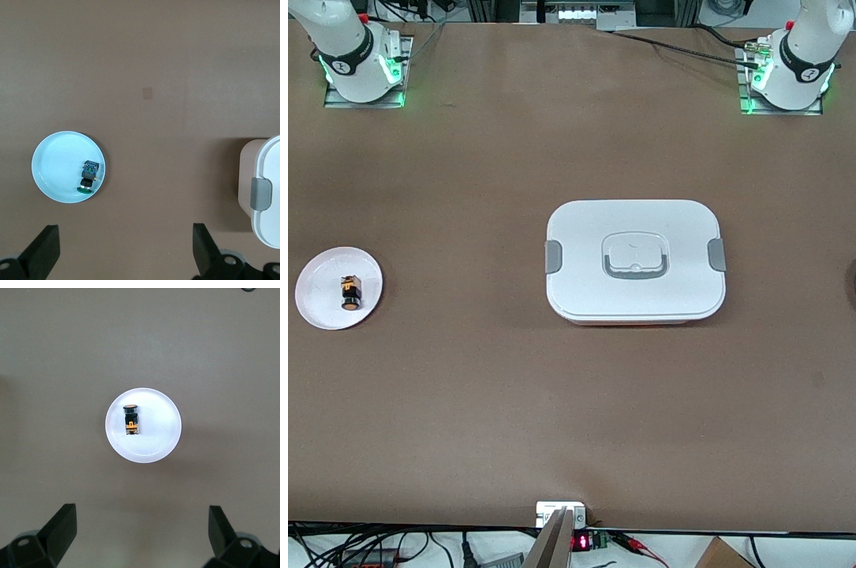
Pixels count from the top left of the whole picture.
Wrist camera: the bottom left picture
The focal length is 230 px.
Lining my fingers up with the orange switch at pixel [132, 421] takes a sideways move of 5 cm left.
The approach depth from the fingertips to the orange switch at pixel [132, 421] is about 37 cm.
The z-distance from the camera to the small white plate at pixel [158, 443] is 57 cm.
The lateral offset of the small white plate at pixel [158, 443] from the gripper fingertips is 1 cm right.
